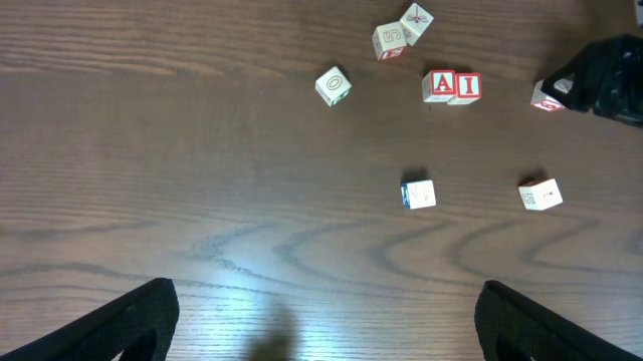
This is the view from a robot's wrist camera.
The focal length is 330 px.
From the viewpoint of this photo, the spot at pixel column 75, row 254 is 38.5 centimetres away.
Seen from the camera, the spot at pixel column 536, row 132 lies at a depth of 41.5 centimetres.
From where the picture was taken, the spot at pixel column 348, row 152 is about 40.4 centimetres away.
In camera coordinates, the spot at pixel column 22, row 164 has a depth of 38.5 centimetres.
The distance between the lens and the spot at pixel column 262, row 32 is 40.3 centimetres.
The camera depth at the spot at pixel column 492, row 193 is 41.1 centimetres.
From the spot at pixel column 348, row 152 to the spot at pixel column 75, row 254 it is 34.8 centimetres.
From the viewpoint of this photo, the spot at pixel column 603, row 244 is 41.6 centimetres away.
